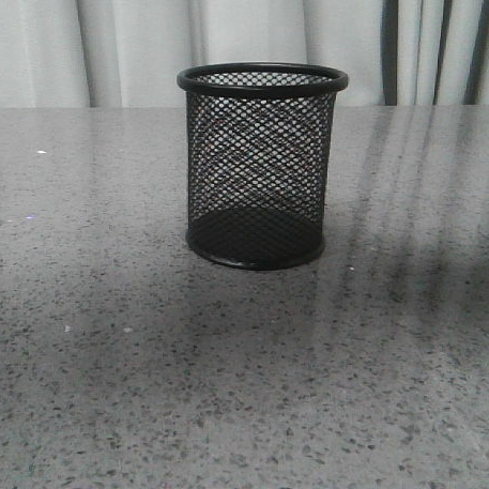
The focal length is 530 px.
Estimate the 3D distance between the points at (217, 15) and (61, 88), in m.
0.213
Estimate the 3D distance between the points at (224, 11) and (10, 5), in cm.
27.3
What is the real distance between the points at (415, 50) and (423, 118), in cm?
8.6
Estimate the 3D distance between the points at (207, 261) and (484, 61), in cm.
61.5
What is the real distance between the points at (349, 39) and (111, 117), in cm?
32.7
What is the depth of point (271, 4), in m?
0.617
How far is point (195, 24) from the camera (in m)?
0.691
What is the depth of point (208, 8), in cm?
65.1
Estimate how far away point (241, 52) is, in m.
0.649
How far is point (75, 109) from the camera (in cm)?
67.2
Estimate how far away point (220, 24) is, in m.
0.644
